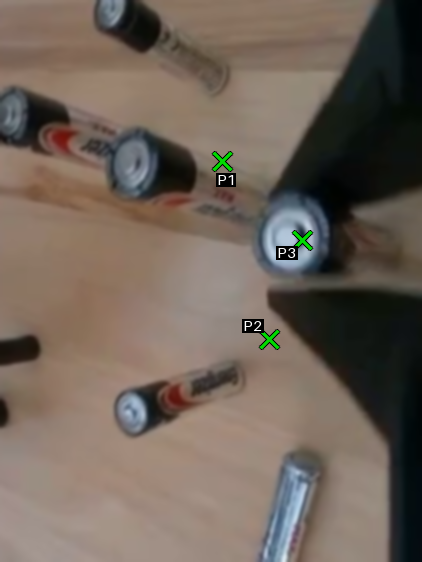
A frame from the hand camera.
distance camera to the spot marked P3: 7.6 cm
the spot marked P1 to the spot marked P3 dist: 7.2 cm
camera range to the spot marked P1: 14.2 cm
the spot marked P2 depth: 13.5 cm
